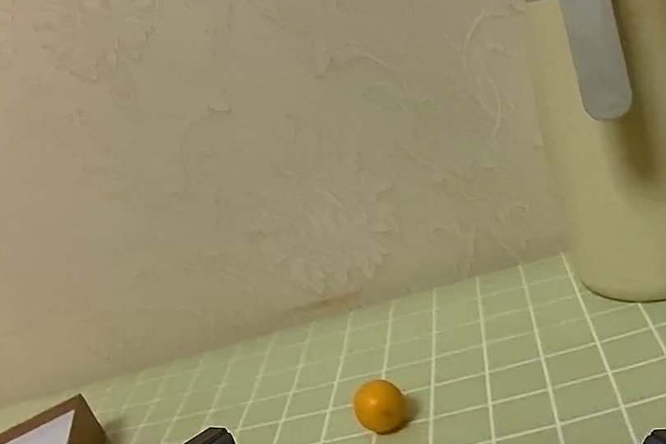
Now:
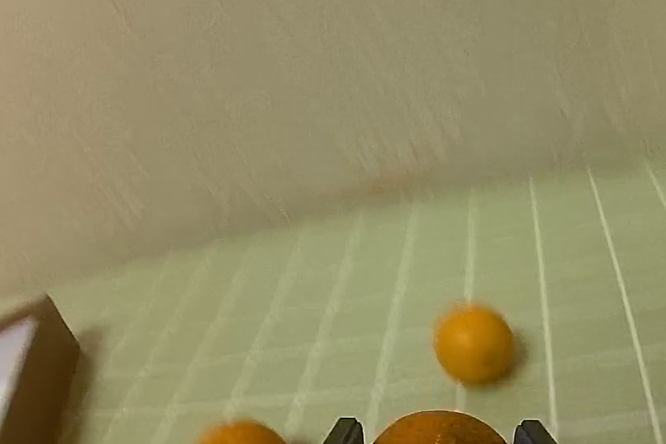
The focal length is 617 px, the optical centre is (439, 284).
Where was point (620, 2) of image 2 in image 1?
[490, 147]
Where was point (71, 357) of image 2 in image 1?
[100, 440]
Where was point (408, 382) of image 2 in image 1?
[342, 437]
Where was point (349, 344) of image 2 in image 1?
[304, 416]
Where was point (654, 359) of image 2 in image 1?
[500, 408]
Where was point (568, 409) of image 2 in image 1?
[442, 443]
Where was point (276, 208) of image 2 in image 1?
[250, 323]
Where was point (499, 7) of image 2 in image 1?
[400, 163]
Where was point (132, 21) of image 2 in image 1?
[131, 184]
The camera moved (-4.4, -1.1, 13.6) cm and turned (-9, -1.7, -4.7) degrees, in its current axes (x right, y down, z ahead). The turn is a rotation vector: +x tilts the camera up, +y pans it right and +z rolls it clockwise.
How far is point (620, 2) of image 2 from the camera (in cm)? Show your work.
In image 1: (490, 147)
Lens distortion: too large to triangulate
Estimated depth ≈ 34.5 cm
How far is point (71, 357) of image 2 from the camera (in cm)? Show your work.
In image 1: (100, 440)
Lens distortion: too large to triangulate
Estimated depth ≈ 34.7 cm
